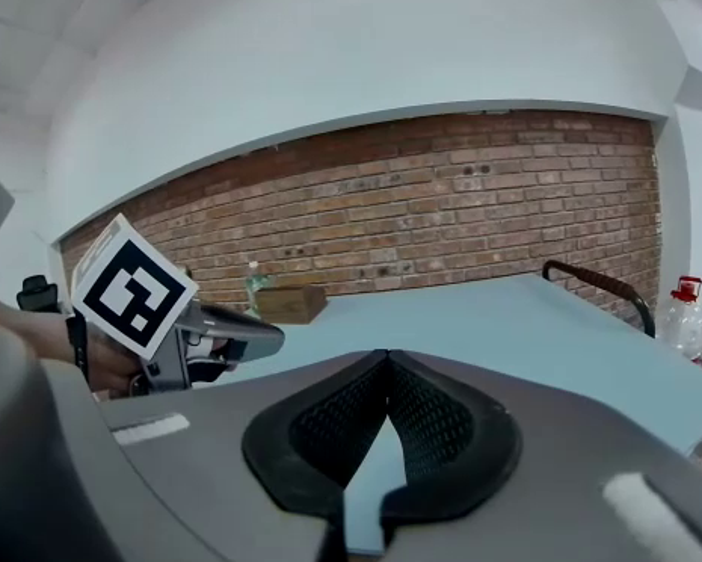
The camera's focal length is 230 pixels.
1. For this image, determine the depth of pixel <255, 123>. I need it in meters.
0.710
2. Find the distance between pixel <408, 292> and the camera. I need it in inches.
33.7
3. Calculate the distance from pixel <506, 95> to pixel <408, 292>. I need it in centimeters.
79.6
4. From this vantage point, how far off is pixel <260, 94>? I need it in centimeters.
67.5
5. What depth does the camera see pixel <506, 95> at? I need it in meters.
0.480
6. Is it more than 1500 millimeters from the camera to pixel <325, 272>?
no
